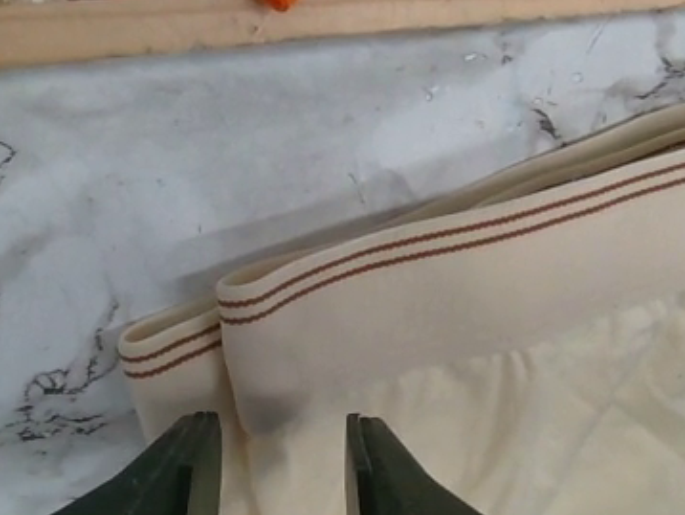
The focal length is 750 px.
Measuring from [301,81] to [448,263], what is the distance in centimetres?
5.0

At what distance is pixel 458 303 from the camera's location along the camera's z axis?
0.563ft

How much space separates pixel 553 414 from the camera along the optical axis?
198 millimetres

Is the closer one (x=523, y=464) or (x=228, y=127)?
(x=228, y=127)

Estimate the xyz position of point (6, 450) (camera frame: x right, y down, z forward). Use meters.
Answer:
(-0.070, 0.040, 0.151)

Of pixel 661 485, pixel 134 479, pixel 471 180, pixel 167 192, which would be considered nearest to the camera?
pixel 134 479

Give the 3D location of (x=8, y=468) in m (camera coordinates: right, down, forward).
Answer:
(-0.071, 0.044, 0.152)

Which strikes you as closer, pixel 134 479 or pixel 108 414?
pixel 134 479

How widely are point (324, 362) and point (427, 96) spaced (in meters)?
0.063

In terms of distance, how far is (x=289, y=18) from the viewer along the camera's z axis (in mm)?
103

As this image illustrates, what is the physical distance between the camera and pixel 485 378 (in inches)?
7.31

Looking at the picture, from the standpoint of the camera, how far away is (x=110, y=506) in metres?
0.091

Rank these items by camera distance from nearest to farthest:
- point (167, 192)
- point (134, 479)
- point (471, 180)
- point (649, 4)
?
point (134, 479), point (649, 4), point (167, 192), point (471, 180)

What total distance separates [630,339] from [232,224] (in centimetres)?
11.2

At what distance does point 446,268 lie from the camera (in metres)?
0.168

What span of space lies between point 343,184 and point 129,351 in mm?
59

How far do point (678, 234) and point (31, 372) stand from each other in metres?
0.153

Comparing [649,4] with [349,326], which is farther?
[349,326]

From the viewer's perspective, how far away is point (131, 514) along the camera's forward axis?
8.9 cm

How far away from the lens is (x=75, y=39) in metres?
0.092

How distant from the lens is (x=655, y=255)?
7.37 inches

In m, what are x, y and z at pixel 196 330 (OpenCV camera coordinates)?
(-0.031, 0.015, 0.156)
